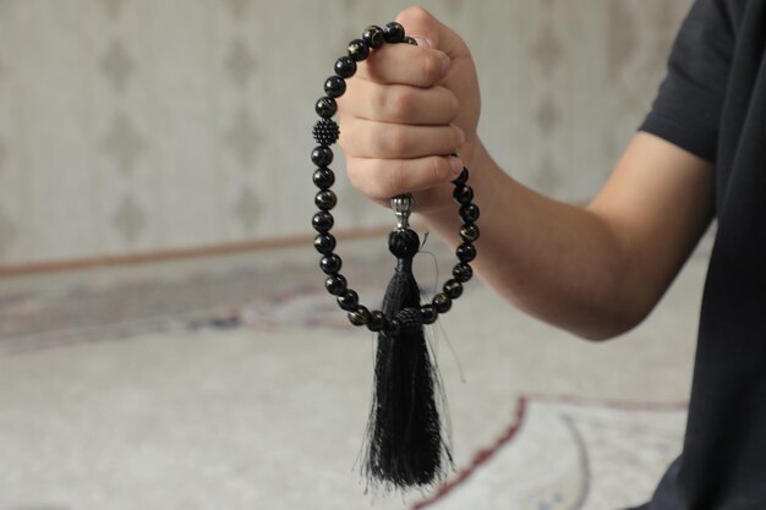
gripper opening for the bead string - 7.6 cm
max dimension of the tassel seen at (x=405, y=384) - 14.5 cm
